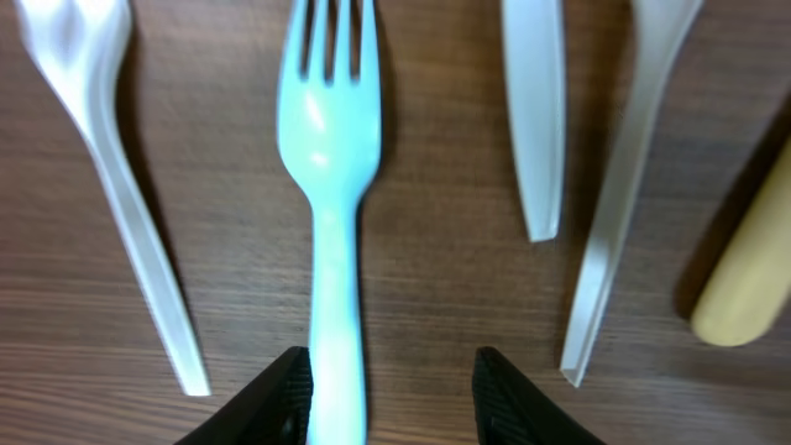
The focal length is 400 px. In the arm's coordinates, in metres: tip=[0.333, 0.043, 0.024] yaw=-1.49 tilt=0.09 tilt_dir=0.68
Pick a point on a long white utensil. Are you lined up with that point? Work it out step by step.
Long white utensil: pixel (537, 74)
Spot straight below the gripper: (399, 289)
Gap right in the image ≈ 0.032 m
Gap up in the image ≈ 0.065 m
Image right, in the arm's axes = (cos(yaw), sin(yaw)) = (cos(-1.49), sin(-1.49)) = (0.081, -0.997)
Image up, in the arm's axes = (-sin(yaw), cos(yaw)) = (0.997, 0.081)
Move = gap right * image right + gap up * image up = 0.032 * (0.081, -0.997) + 0.065 * (0.997, 0.081) = (0.067, -0.027) m
Goal = tip + move = (0.333, 0.043) + (0.067, -0.027) = (0.400, 0.016) m
Distance to move = sqrt(0.067^2 + (-0.027)^2) = 0.072 m
Lined up (within 0.02 m)? 0.072 >= 0.02, so no
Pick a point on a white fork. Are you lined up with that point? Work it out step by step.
White fork: pixel (328, 110)
Spot straight below the gripper: (399, 289)
Gap right in the image ≈ -0.019 m
Gap up in the image ≈ 0.056 m
Image right, in the arm's axes = (cos(yaw), sin(yaw)) = (cos(-1.49), sin(-1.49)) = (0.081, -0.997)
Image up, in the arm's axes = (-sin(yaw), cos(yaw)) = (0.997, 0.081)
Move = gap right * image right + gap up * image up = -0.019 * (0.081, -0.997) + 0.056 * (0.997, 0.081) = (0.054, 0.023) m
Goal = tip + move = (0.333, 0.043) + (0.054, 0.023) = (0.387, 0.066) m
Distance to move = sqrt(0.054^2 + 0.023^2) = 0.059 m
Lined up (within 0.02 m)? 0.059 >= 0.02, so no
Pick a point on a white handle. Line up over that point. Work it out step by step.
White handle: pixel (336, 425)
Spot straight below the gripper: (399, 289)
Gap right in the image ≈ -0.021 m
Gap up in the image ≈ -0.053 m
Image right, in the arm's axes = (cos(yaw), sin(yaw)) = (cos(-1.49), sin(-1.49)) = (0.081, -0.997)
Image up, in the arm's axes = (-sin(yaw), cos(yaw)) = (0.997, 0.081)
Move = gap right * image right + gap up * image up = -0.021 * (0.081, -0.997) + (-0.053) * (0.997, 0.081) = (-0.055, 0.017) m
Goal = tip + move = (0.333, 0.043) + (-0.055, 0.017) = (0.278, 0.060) m
Distance to move = sqrt((-0.055)^2 + 0.017^2) = 0.058 m
Already lined up (within 0.02 m)? 0.058 >= 0.02, so no
